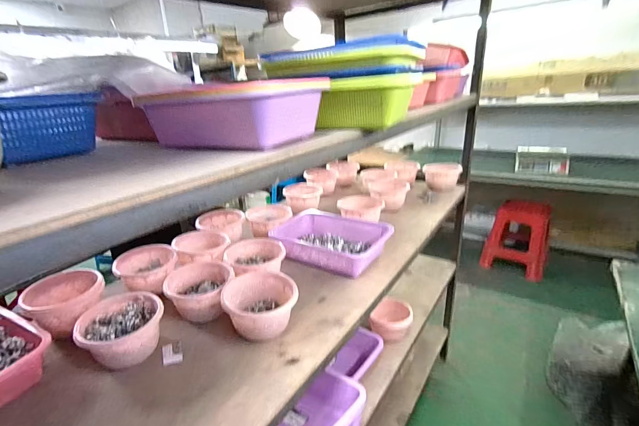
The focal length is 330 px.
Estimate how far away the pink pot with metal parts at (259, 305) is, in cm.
67.9
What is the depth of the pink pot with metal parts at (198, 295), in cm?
73.2
